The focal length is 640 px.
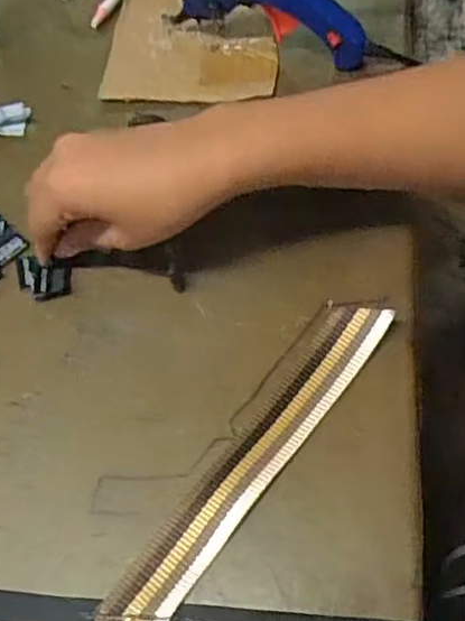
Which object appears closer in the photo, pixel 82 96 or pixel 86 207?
pixel 86 207

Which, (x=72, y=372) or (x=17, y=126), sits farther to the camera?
(x=17, y=126)

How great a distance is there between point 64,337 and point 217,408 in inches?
4.18

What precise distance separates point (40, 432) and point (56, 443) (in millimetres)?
12

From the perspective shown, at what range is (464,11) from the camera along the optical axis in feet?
1.809

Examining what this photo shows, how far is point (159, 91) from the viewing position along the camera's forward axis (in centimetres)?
49.4

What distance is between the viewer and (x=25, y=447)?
35.7 centimetres

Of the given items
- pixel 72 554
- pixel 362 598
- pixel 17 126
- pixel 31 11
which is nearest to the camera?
pixel 362 598

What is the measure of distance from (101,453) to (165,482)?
0.040m

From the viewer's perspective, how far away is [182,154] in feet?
1.111

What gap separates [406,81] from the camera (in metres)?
0.333

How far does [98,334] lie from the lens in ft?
1.285

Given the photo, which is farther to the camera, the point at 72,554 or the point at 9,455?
the point at 9,455

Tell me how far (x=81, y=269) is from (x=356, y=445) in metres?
0.204

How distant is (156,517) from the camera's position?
12.75 inches

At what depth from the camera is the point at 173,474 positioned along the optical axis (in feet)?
1.102

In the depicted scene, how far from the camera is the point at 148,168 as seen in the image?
1.118 feet

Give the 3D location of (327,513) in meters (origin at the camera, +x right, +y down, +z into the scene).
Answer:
(0.048, 0.103, 0.312)

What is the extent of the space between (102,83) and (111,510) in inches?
12.47

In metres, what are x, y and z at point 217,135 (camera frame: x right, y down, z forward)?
(-0.006, -0.087, 0.336)

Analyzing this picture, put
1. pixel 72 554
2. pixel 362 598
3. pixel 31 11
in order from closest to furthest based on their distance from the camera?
pixel 362 598 → pixel 72 554 → pixel 31 11

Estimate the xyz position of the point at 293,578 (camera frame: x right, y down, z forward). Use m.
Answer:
(0.029, 0.129, 0.296)

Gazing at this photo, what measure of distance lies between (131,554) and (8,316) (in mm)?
171
